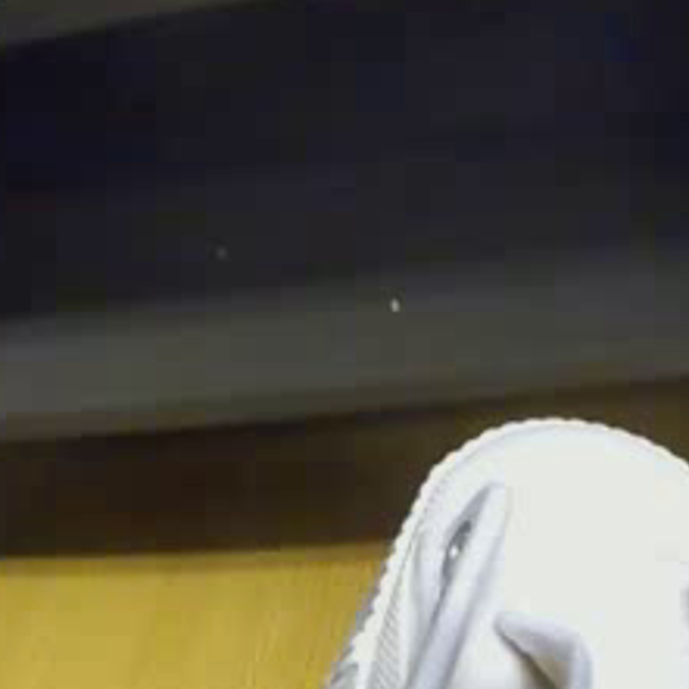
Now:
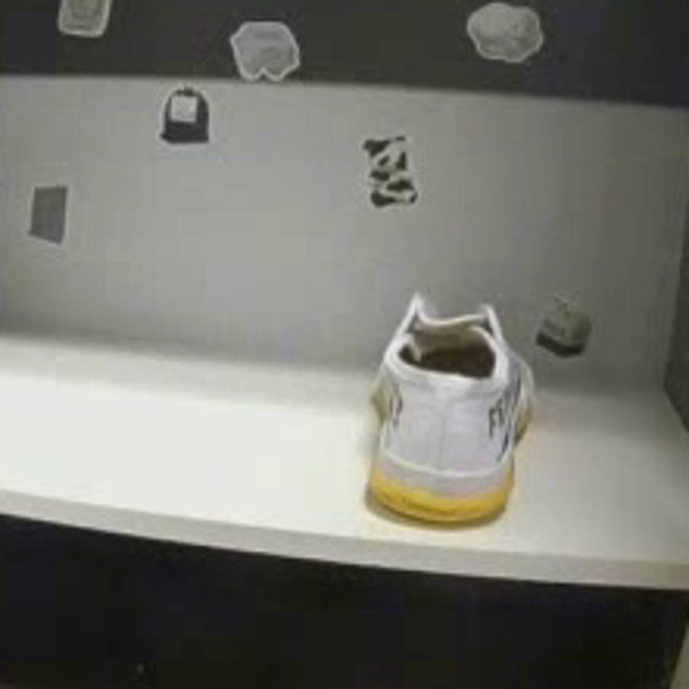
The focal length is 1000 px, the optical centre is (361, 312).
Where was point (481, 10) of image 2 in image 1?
out of view
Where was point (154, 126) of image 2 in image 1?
out of view
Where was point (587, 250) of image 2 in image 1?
out of view
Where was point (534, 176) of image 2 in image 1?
out of view
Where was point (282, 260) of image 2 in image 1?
out of view
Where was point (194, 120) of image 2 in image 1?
out of view
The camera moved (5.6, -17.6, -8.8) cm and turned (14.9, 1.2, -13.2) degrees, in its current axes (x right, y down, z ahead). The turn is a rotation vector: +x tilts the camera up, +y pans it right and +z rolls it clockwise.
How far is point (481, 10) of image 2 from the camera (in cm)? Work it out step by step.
Same point in image 1: out of view, so can't triangulate
Depth ≈ 64.3 cm
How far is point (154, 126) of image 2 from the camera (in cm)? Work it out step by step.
Same point in image 1: out of view, so can't triangulate
Depth ≈ 69.1 cm
